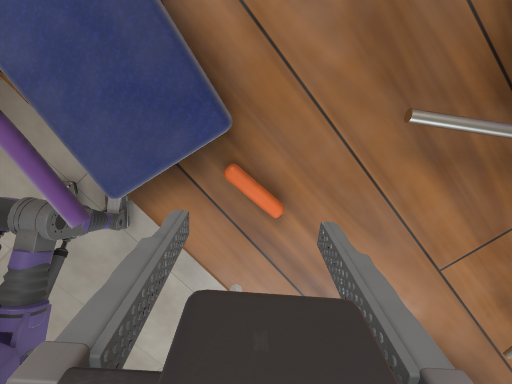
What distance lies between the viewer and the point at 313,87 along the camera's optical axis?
205 millimetres

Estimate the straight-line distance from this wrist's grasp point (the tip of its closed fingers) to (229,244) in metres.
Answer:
0.10

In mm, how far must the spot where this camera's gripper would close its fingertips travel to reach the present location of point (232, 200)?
76

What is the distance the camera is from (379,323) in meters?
0.09

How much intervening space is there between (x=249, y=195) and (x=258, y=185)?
0.01m

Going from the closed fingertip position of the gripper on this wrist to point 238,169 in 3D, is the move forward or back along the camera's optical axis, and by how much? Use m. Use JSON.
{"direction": "forward", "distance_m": 0.050}

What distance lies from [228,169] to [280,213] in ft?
0.19

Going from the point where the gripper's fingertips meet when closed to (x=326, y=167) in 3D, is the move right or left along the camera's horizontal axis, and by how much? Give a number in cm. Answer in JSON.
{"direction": "right", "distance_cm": 6.1}

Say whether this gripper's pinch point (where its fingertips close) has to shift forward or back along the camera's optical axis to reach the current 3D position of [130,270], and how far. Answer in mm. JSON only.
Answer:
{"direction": "back", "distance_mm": 66}

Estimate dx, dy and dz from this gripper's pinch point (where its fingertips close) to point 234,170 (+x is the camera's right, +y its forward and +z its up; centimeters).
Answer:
(-1.7, 4.8, 4.0)

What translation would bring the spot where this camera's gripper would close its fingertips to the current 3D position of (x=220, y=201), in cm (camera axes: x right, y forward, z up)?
(-3.1, 7.2, 1.4)

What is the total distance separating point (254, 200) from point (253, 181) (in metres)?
0.02

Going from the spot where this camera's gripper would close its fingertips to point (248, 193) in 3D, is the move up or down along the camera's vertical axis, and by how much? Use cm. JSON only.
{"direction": "up", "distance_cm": 2.1}

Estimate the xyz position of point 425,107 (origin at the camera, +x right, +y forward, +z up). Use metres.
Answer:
(0.133, 0.209, 0.066)

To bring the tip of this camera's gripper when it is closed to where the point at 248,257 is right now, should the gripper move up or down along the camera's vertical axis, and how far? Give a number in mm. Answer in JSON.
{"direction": "down", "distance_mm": 41}

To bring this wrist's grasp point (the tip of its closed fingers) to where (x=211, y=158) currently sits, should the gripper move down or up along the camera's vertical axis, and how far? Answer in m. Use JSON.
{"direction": "up", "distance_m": 0.051}

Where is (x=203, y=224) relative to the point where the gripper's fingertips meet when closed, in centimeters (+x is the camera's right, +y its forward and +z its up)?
(-4.8, 8.0, -0.8)

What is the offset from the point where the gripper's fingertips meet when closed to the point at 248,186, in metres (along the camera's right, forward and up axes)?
(-0.005, 0.052, 0.027)

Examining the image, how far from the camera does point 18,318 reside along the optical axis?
592 millimetres

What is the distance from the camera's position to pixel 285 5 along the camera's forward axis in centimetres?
18.8
